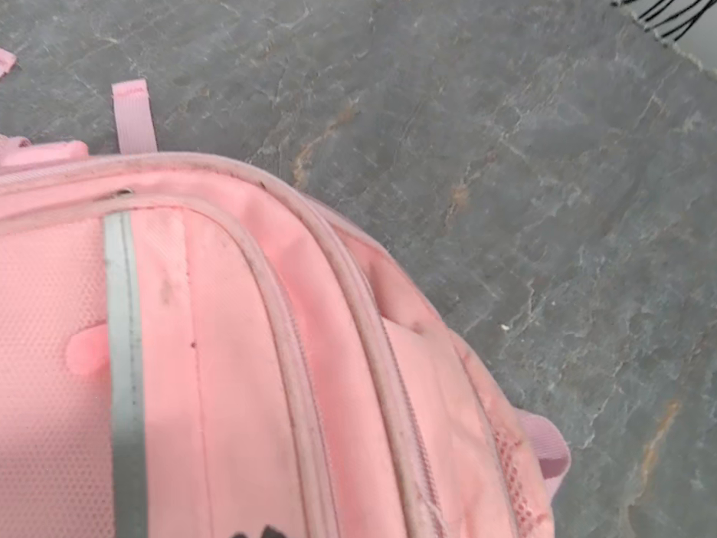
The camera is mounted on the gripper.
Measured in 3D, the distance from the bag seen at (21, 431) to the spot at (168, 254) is 7.2 centimeters.
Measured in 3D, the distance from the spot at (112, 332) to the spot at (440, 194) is 26.6 centimeters.
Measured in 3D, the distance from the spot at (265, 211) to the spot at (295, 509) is 9.4 centimeters.
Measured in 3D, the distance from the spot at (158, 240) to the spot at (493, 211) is 26.2 centimeters.
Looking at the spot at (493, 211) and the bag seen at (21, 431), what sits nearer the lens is the bag seen at (21, 431).
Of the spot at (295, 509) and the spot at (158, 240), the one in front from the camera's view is the spot at (295, 509).
